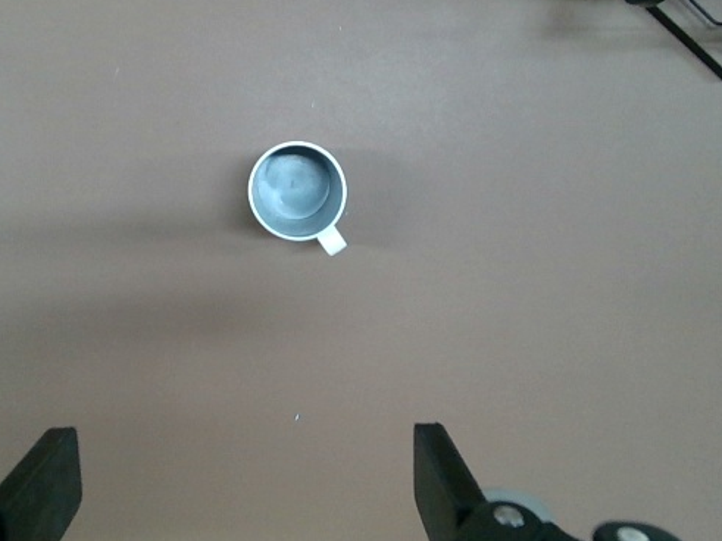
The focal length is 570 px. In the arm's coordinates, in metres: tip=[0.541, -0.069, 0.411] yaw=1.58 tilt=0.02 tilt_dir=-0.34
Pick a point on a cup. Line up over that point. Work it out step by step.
Cup: pixel (297, 180)
Spot straight below the gripper: (273, 232)
Offset right in the image ≈ 0.024 m
Offset up in the image ≈ 0.053 m
Image right, in the arm's axes = (cos(yaw), sin(yaw)) = (cos(1.58), sin(1.58)) = (-0.009, 1.000)
Image up, in the arm's axes = (-sin(yaw), cos(yaw)) = (-1.000, -0.009)
Move = offset right · image right + offset up · image up = 0.024 · (-0.009, 1.000) + 0.053 · (-1.000, -0.009) = (-0.053, 0.024) m
Goal = tip + move = (0.541, -0.069) + (-0.053, 0.024) = (0.488, -0.045) m
Length of the move = √((-0.053)² + 0.024²) = 0.058 m
Lined up already (within 0.02 m)? 0.058 ≥ 0.02, so no
